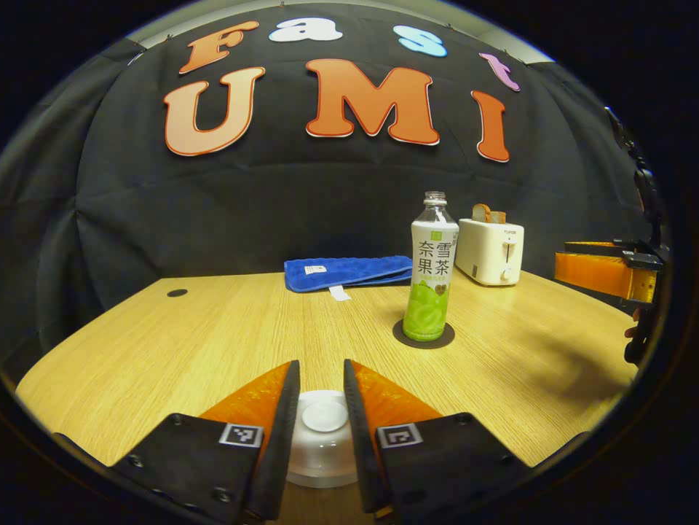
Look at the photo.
Give the depth of the point at (352, 246) relative to the camera.
Options: 2.472 m | 0.653 m | 1.270 m | 0.335 m
0.653 m
How much larger is the depth of the point at (471, 412) than that of the point at (360, 423)?
Options: 0.086 m | 0.018 m | 0.040 m
0.086 m
how far is it the teacup lid seen at (324, 417) to the point at (352, 246)
Options: 0.281 m | 0.136 m | 0.581 m | 1.200 m
0.581 m
depth check: the point at (151, 184) vs the teacup lid seen at (324, 417), which is farther
Options: the point at (151, 184) | the teacup lid seen at (324, 417)
the point at (151, 184)
How far does the point at (370, 271) lie from the point of view of this shot?
Options: 0.575 m | 1.162 m | 4.743 m | 2.348 m
0.575 m
